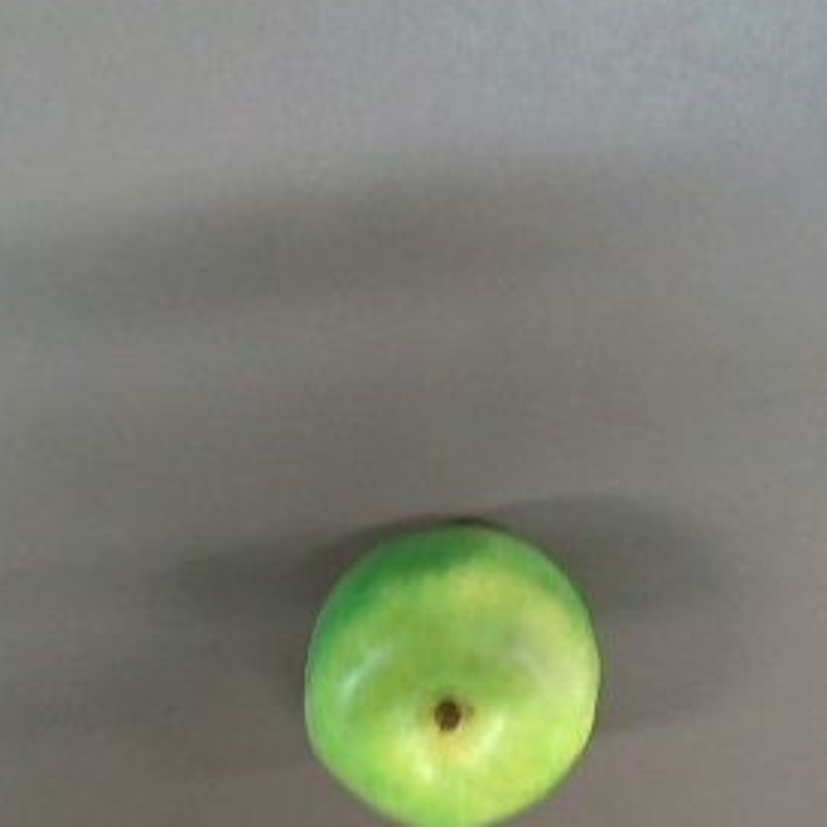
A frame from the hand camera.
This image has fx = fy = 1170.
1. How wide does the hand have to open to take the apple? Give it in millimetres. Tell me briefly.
81 mm or so.
